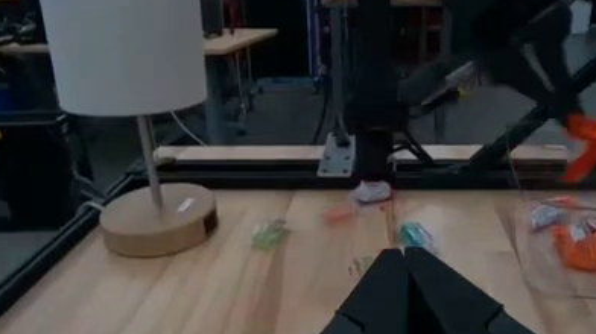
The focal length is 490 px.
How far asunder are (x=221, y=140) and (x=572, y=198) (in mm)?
2624

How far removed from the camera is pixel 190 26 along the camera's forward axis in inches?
21.35

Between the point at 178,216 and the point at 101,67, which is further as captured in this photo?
the point at 178,216

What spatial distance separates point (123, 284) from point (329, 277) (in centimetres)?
21.8

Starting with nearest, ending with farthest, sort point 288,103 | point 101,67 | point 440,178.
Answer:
point 101,67 → point 440,178 → point 288,103

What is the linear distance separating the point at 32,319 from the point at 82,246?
0.441ft

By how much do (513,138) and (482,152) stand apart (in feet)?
0.154

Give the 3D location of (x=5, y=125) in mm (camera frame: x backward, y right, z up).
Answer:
(-2285, -1264, 178)

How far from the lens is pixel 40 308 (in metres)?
0.513

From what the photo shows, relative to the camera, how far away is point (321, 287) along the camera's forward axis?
50.4cm

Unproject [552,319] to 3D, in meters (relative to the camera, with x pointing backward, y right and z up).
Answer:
(-0.428, 0.236, -0.142)

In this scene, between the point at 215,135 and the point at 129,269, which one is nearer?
the point at 129,269

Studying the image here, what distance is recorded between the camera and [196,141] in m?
3.074

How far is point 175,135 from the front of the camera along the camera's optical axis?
322.3 cm

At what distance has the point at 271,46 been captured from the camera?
373.5 centimetres

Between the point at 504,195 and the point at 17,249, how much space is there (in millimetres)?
2236

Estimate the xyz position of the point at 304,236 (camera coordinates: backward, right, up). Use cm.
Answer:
(-60.6, 0.9, -8.5)

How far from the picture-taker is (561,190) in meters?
0.663

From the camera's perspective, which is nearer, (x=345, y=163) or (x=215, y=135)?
(x=345, y=163)

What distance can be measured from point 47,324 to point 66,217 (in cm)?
213.0

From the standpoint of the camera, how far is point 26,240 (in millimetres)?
2364

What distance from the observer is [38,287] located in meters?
0.548

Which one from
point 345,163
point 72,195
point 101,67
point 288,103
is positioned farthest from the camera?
point 288,103
